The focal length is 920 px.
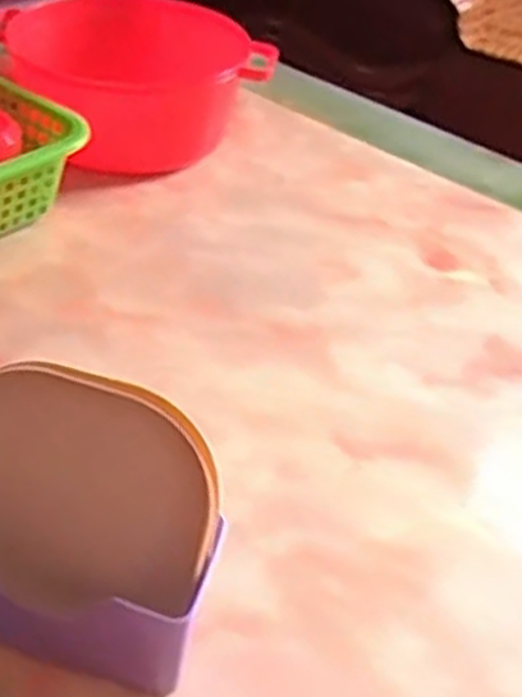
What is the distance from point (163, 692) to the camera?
42.3cm

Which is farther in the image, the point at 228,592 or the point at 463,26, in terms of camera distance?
the point at 463,26

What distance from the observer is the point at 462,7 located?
52.97 inches

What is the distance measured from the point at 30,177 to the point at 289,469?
295 millimetres

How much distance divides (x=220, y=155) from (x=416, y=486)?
1.381 ft

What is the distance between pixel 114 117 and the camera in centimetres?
77.2

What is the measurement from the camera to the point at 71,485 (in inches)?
17.50

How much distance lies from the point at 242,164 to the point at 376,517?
42.7cm

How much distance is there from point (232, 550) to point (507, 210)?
0.476 meters

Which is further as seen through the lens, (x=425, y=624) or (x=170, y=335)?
(x=170, y=335)

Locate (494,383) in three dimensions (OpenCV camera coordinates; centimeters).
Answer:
(15.6, 2.3, 63.4)

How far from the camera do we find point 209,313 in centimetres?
65.6

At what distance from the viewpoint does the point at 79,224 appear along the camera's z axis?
0.730 m

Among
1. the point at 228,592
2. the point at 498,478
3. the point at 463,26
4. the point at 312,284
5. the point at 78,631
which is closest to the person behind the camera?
the point at 78,631

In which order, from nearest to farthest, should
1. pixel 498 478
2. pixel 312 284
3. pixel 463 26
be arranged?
pixel 498 478, pixel 312 284, pixel 463 26

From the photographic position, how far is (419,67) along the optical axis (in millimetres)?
1374

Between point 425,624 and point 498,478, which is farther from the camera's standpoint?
point 498,478

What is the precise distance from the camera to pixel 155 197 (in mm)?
781

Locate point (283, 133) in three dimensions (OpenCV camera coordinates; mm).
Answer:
(22, -213, 905)

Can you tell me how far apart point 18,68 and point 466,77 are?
0.802 meters

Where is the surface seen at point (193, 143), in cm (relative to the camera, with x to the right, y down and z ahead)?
(-6.1, -18.5, 81.8)

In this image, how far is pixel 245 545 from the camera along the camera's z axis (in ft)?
1.612

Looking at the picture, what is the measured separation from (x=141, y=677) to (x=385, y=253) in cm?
42.5
